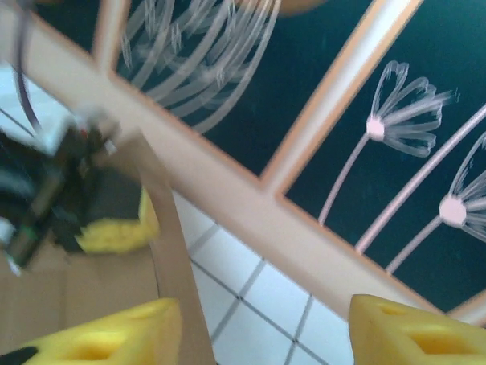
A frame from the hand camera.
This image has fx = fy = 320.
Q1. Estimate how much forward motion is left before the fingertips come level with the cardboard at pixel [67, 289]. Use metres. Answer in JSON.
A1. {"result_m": 0.193}

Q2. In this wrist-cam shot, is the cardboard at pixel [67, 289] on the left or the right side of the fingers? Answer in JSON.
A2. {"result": "left"}

